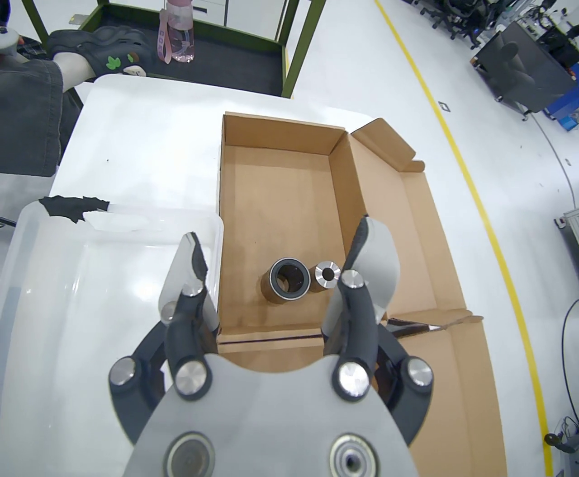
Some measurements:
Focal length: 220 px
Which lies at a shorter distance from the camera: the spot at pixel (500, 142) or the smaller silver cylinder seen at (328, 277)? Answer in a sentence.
That would be the smaller silver cylinder seen at (328, 277).
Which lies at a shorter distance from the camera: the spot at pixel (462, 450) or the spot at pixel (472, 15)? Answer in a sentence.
That would be the spot at pixel (462, 450).
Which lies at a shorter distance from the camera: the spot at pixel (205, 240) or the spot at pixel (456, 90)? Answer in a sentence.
That would be the spot at pixel (205, 240).
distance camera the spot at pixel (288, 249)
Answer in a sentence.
I'd say 34.7 cm.
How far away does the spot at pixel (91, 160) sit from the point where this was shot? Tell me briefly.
Approximately 32.5 cm.
